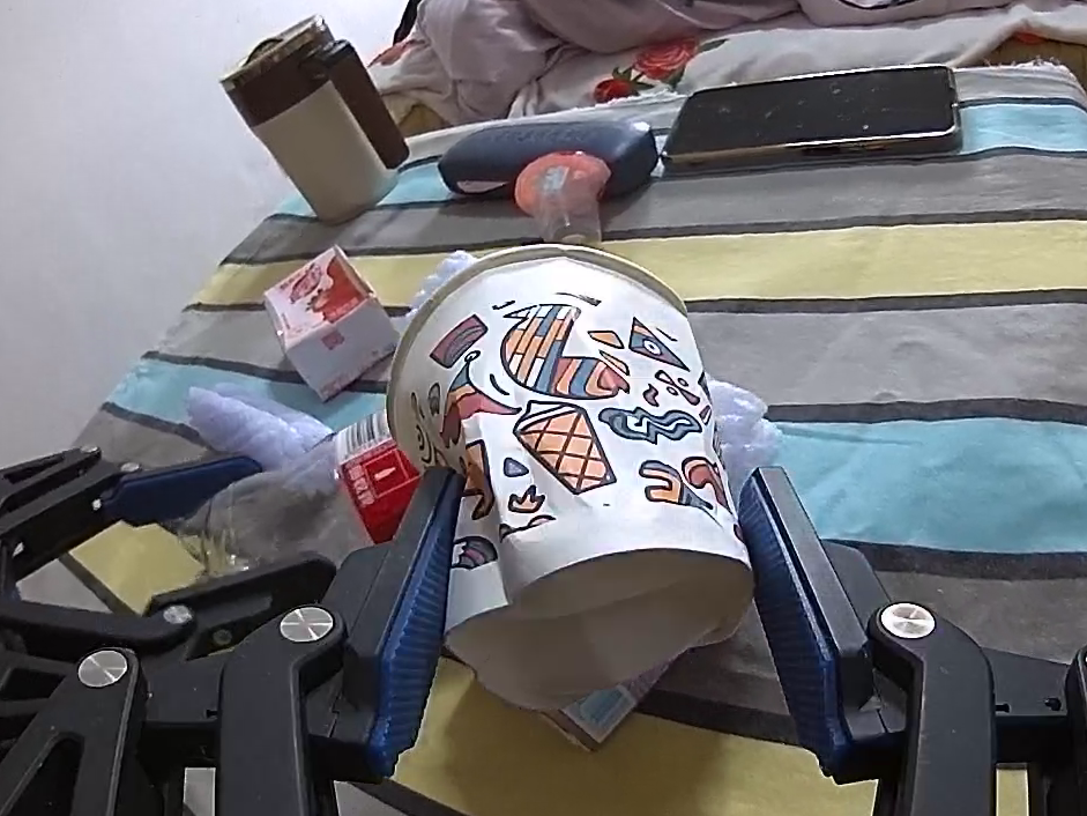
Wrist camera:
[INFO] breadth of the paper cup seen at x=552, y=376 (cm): 4
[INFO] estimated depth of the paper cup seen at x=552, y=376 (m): 0.12
